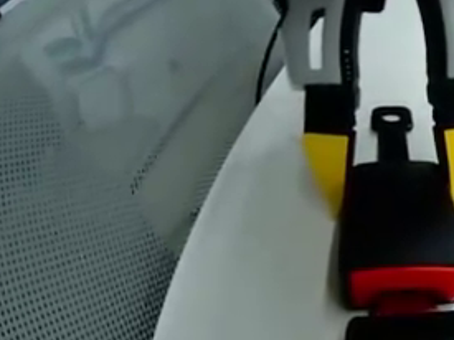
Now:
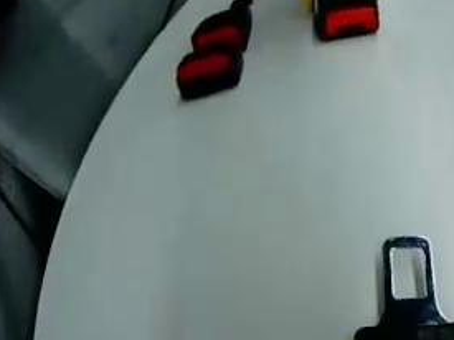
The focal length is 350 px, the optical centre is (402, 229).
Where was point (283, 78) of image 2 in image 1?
out of view
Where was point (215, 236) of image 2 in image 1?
out of view
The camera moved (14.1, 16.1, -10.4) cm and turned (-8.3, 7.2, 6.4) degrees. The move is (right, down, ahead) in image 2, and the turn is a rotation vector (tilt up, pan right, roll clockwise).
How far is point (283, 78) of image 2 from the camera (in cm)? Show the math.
In image 1: out of view, so can't triangulate
Depth ≈ 23.7 cm
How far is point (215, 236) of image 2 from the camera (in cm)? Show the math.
In image 1: out of view, so can't triangulate
Depth ≈ 16.9 cm
